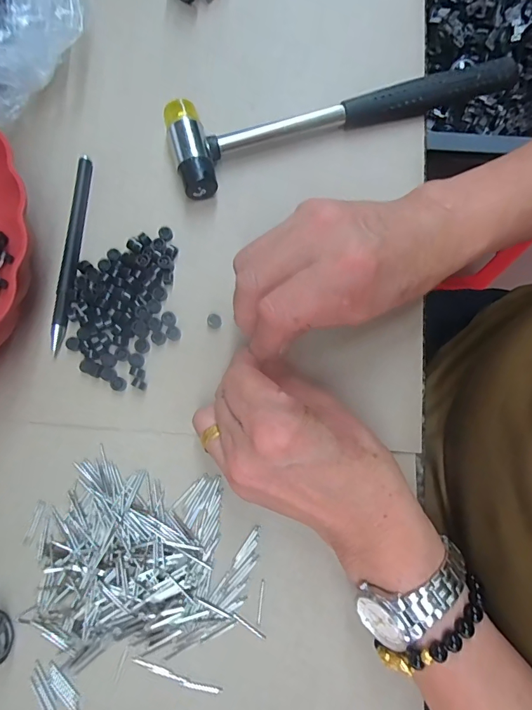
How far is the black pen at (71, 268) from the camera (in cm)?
26.9
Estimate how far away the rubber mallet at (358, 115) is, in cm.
28.4
